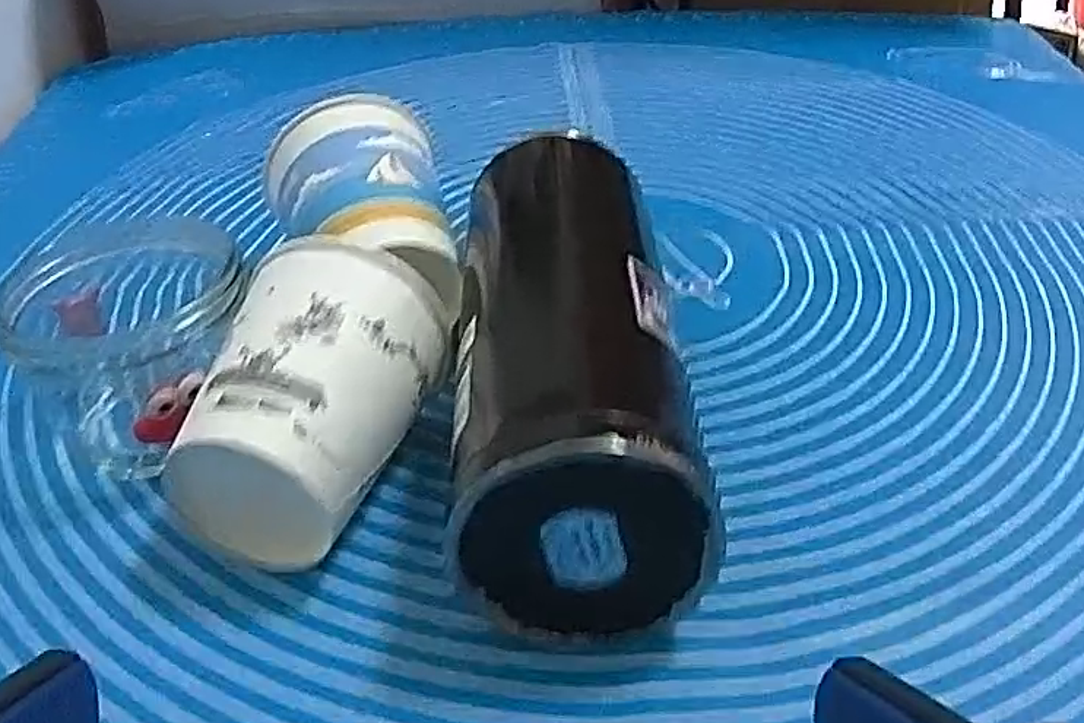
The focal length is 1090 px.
Width of the white printed cup at column 325, row 370 please. [centimetres]
=> ~5.6 cm
Does the tall black thermos cup at column 585, row 501 measure less than 2 cm from side to side? Return a boolean.
=> false
Which of these is closer to the viewer: the white printed cup at column 325, row 370 or the tall black thermos cup at column 585, row 501?
=> the tall black thermos cup
The length of the white printed cup at column 325, row 370 is what? [centimetres]
=> ~10.1 cm
